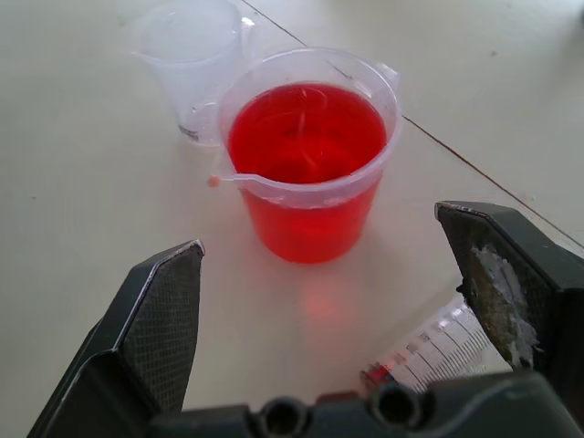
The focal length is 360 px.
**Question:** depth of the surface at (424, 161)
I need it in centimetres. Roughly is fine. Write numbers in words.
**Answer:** twenty-eight centimetres

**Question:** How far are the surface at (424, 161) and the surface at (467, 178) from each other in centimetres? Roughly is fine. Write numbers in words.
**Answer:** three centimetres

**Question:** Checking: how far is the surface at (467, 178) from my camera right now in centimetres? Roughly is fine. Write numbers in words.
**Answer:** twenty-seven centimetres

